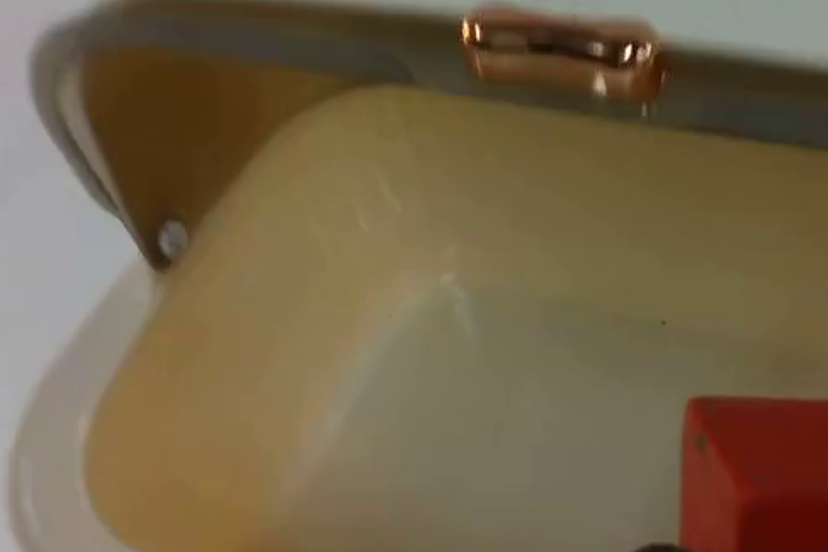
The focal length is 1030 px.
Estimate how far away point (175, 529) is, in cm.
37.9
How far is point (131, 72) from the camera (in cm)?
31.5
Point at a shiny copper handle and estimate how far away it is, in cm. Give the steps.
Pixel: (611, 58)
Edge pixels: (558, 86), (566, 17)
Apparent size = √((566 - 558)² + (86 - 17)²) = 69 px
Actual size ≈ 1.5 cm
Distance = focal length × actual size / apparent size = 1030 × 1.5 / 69 = 22.4 cm
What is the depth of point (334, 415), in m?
0.474
